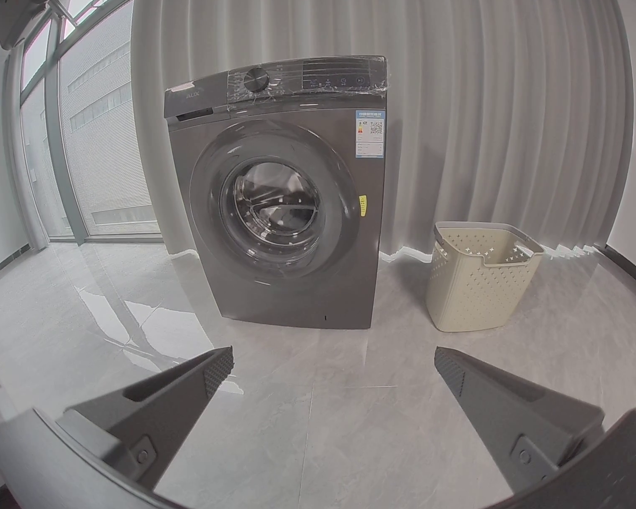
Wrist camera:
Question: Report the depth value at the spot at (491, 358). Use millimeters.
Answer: Around 593 mm.

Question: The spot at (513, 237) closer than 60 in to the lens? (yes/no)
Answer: yes

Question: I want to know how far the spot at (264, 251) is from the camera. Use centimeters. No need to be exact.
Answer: 68 cm from the camera.

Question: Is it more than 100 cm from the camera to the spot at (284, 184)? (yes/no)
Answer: no

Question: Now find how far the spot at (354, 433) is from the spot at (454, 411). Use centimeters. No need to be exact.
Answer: That's roughly 29 cm.

